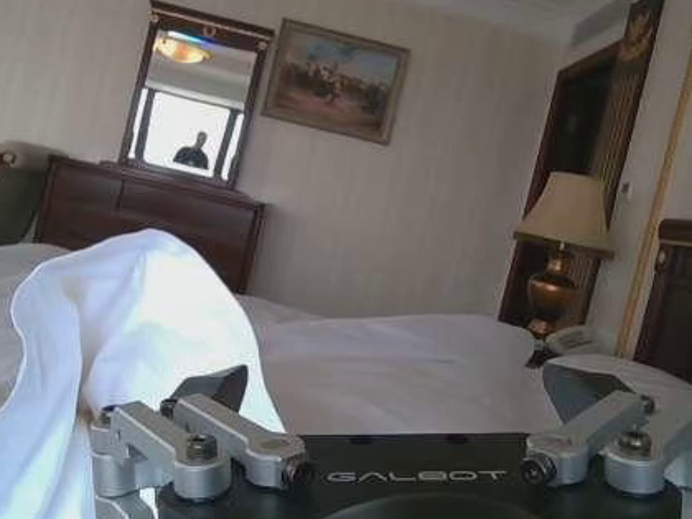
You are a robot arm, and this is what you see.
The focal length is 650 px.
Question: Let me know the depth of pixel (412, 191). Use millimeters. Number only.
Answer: 3892

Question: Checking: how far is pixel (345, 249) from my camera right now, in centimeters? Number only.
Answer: 390.0

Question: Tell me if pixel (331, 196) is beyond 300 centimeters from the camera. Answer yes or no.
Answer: Yes

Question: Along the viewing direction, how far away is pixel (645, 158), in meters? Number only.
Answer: 2.618

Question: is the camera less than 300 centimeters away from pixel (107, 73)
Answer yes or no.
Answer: No

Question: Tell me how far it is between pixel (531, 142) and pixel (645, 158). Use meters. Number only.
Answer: 1.322

